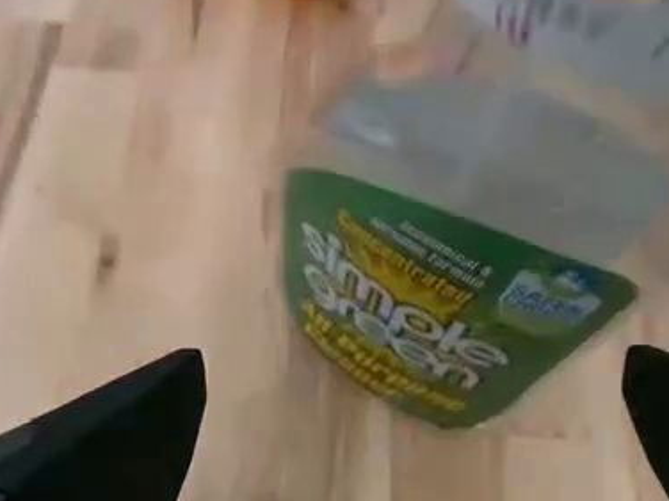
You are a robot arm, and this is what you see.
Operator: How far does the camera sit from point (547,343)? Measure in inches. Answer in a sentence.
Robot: From where the picture was taken, point (547,343) is about 6.5 inches away.
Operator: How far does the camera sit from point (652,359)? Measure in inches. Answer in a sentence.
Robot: From where the picture was taken, point (652,359) is about 3.7 inches away.
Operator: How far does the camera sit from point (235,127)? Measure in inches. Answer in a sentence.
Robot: From where the picture was taken, point (235,127) is about 12.1 inches away.
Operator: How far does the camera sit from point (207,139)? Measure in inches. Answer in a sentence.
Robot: From where the picture was taken, point (207,139) is about 11.9 inches away.
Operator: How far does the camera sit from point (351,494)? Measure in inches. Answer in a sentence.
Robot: From where the picture was taken, point (351,494) is about 8.9 inches away.
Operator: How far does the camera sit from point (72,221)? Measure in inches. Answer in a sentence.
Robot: From where the picture was taken, point (72,221) is about 10.8 inches away.
